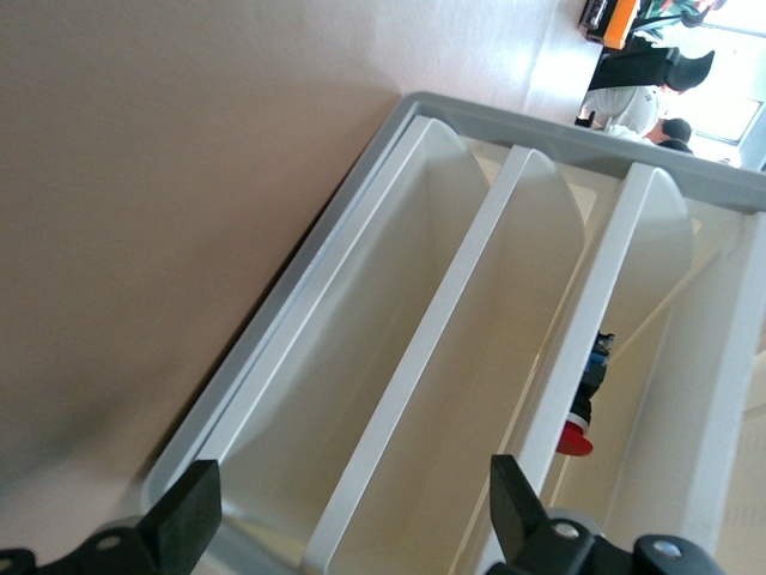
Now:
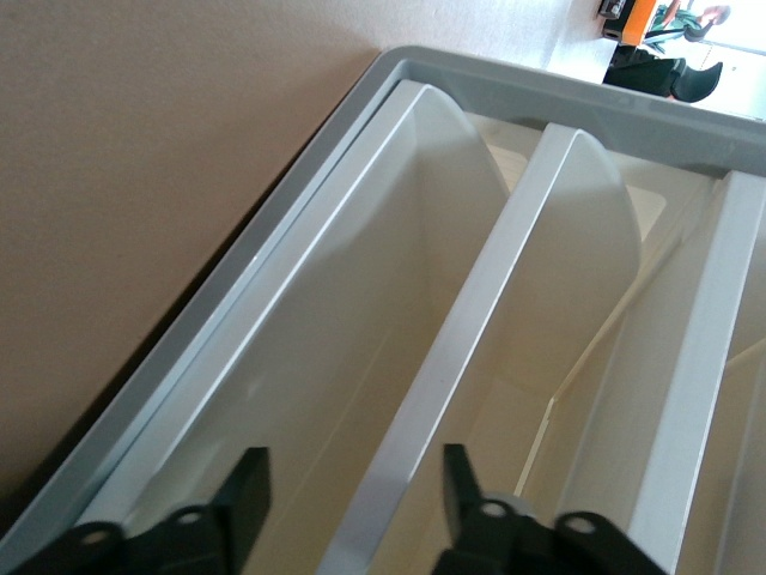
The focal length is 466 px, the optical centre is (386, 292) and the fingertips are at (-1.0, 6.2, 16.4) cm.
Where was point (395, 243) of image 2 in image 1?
[410, 227]
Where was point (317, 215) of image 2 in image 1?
[358, 220]
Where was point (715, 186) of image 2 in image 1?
[621, 186]
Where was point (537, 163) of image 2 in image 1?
[504, 173]
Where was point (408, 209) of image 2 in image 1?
[419, 203]
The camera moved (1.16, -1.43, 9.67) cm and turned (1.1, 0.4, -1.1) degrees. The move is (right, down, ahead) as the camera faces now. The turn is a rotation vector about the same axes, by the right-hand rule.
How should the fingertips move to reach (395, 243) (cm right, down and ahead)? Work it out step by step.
In image 1: (410, 227)
Lens distortion: small
Without the rotation = (410, 227) rotated by (-1.1, -0.4, 1.1) degrees = (408, 237)
Parallax in x = 408 - 395 = 13 px
Pixels from centre = 408 - 386 = 22 px
Depth = (focal length * move right - pixels from centre * move ahead) / parallax = (466 * 1.16 - 22 * 9.67) / 13 = (540.56 - 212.74) / 13 = 327.82 / 13 = 25.2 cm
Right of the camera = (x - centre x) * depth / focal length = (395 - 386) * 25.2 / 466 = 0.5 cm
Down from the camera = (y - centre y) * depth / focal length = (243 - 292) * 25.2 / 466 = -2.6 cm
From the fingertips = (right, down, depth) - fingertips = (0.5, -2.6, 25.2) - (-1.0, 6.2, 16.4) = (1.5, -8.8, 8.8) cm
Between the fingers? no
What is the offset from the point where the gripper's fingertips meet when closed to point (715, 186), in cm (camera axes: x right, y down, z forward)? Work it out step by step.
In image 1: (621, 186)
Lens distortion: small
Without the rotation = (621, 186) rotated by (-1.1, -0.4, 1.1) degrees = (618, 200)
Parallax in x = 618 - 715 = -97 px
Pixels from centre = 618 - 386 = 232 px
Depth = (focal length * move right - pixels from centre * move ahead) / parallax = (466 * 1.16 - 232 * 9.67) / (-97) = (540.56 - 2243.44) / (-97) = -1702.88 / (-97) = 17.6 cm
Right of the camera = (x - centre x) * depth / focal length = (715 - 386) * 17.6 / 466 = 12.4 cm
Down from the camera = (y - centre y) * depth / focal length = (186 - 292) * 17.6 / 466 = -4.0 cm
From the fingertips = (right, down, depth) - fingertips = (12.4, -4.0, 17.6) - (-1.0, 6.2, 16.4) = (13.4, -10.2, 1.2) cm
Between the fingers? no
